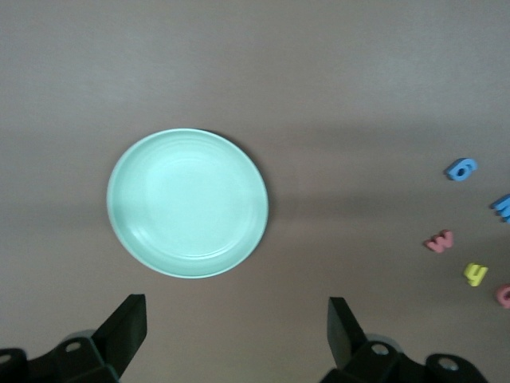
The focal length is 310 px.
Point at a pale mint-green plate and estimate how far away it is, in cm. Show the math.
Location: (186, 195)
Endpoints: (107, 203), (268, 203)
Span in the image = 268 − 107 = 161 px
Physical span ≈ 20.1 cm
Depth = focal length × physical span / span in the image = 310 × 20.1 / 161 = 38.7 cm
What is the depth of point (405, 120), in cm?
39.3
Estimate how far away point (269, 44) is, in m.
0.36
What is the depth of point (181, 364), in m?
0.49
